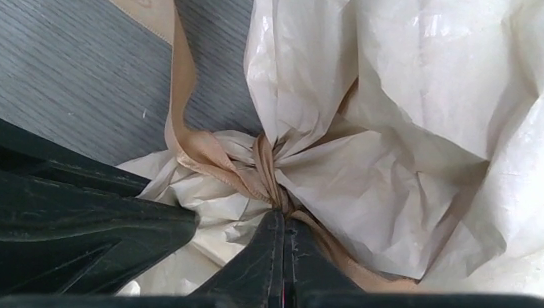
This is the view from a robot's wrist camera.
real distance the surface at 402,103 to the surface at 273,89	51 millimetres
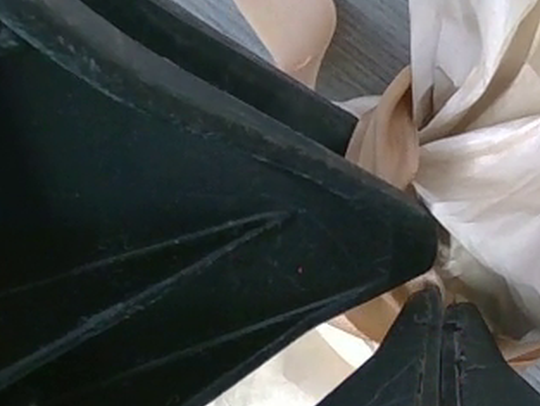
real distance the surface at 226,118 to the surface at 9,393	48 millimetres
